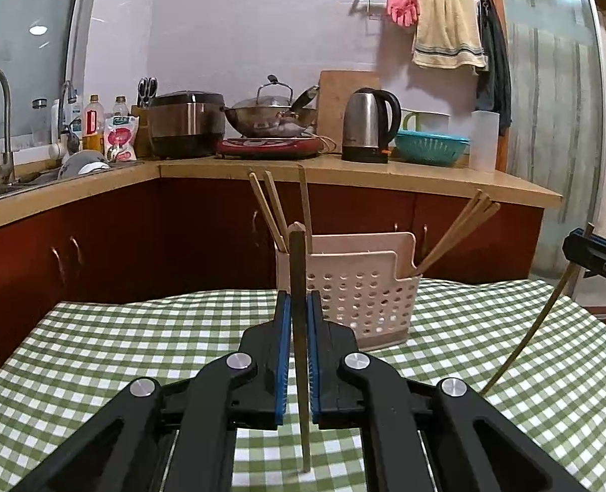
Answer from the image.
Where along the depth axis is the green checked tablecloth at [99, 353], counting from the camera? The z-distance from the camera to the green checked tablecloth at [99, 353] is 34.1 cm.
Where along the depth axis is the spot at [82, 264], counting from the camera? The z-distance from the camera to the spot at [82, 264] is 59.1 cm.
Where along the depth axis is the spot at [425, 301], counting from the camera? The z-distance from the camera to the spot at [425, 301] is 51.0 cm.
